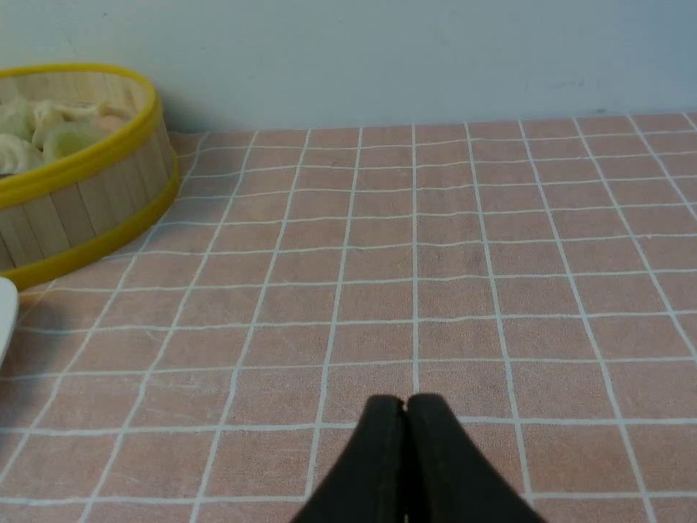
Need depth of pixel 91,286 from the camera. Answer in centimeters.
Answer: 44.6
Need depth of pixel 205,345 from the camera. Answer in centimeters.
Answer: 38.3
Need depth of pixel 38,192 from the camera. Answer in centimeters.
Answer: 42.9
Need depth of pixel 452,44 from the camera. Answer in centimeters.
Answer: 57.1
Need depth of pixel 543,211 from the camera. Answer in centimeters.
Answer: 47.0
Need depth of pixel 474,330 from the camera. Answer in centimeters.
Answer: 36.9
